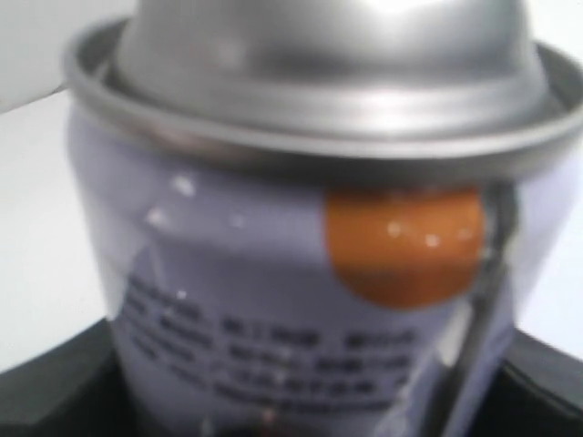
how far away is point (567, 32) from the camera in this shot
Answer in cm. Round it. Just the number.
31
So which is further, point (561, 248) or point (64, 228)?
point (64, 228)
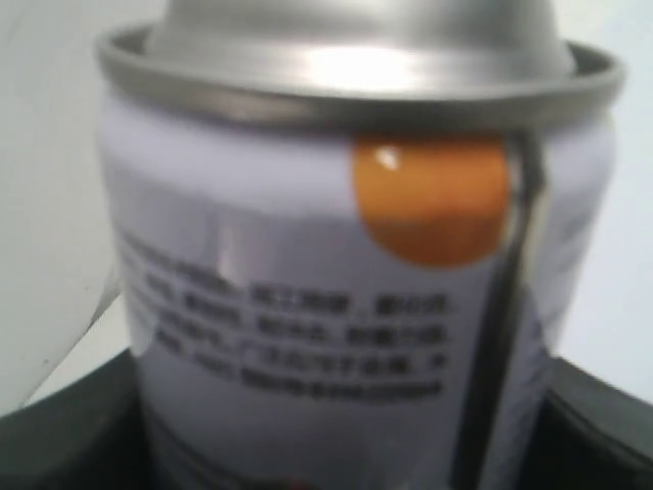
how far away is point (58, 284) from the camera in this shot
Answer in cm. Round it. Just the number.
35
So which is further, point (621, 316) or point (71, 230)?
point (71, 230)
